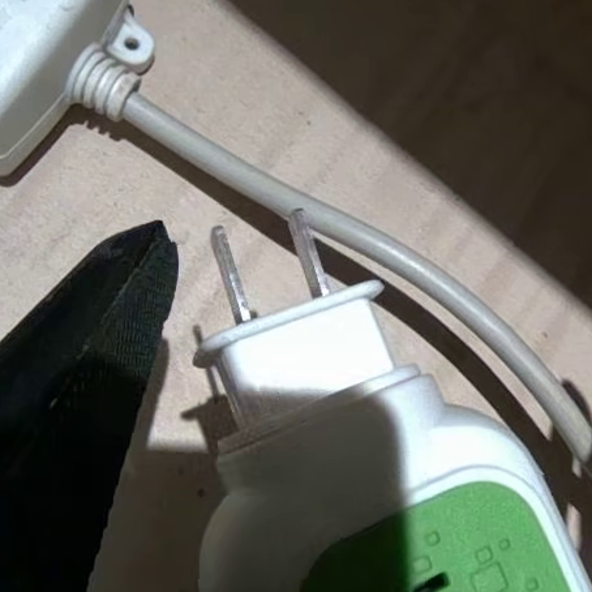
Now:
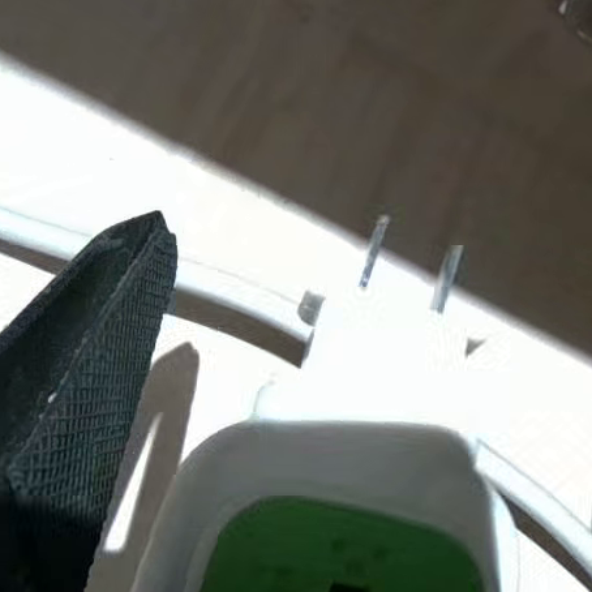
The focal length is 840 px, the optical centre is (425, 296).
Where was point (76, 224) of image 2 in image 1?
[274, 171]
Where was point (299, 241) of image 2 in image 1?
[462, 238]
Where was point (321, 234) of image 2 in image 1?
[483, 235]
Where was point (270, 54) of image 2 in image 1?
[464, 57]
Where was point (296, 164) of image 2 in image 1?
[470, 166]
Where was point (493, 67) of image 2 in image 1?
out of view
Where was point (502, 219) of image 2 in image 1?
out of view
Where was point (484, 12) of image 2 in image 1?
out of view
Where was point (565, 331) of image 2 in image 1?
out of view
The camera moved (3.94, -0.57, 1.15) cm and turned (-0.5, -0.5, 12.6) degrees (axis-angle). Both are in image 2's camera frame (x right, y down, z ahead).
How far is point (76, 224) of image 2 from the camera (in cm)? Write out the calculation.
Same point in image 1: (274, 171)
Lens distortion: small
With the camera's turn undone = (274, 171) rotated by (0.5, 0.5, -12.6) degrees = (257, 199)
Disparity in x = 257 - 76 = 181 px
Pixels from centre = 257 - 425 = -168 px
Depth = (focal length * move right - pixels from centre * move ahead) / disparity = (840 * 3.94 - (-168) * 1.15) / 181 = (3309.6 - (-193.2)) / 181 = 3502.8 / 181 = 19.4 cm
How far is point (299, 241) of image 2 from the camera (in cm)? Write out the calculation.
Same point in image 1: (462, 238)
Lens distortion: small
With the camera's turn undone = (462, 238) rotated by (0.5, 0.5, -12.6) degrees = (455, 223)
Disparity in x = 455 - 299 = 156 px
Pixels from centre = 455 - 425 = 30 px
Depth = (focal length * move right - pixels from centre * move ahead) / disparity = (840 * 3.94 - 30 * 1.15) / 156 = (3309.6 - 34.5) / 156 = 3275.1 / 156 = 21.0 cm
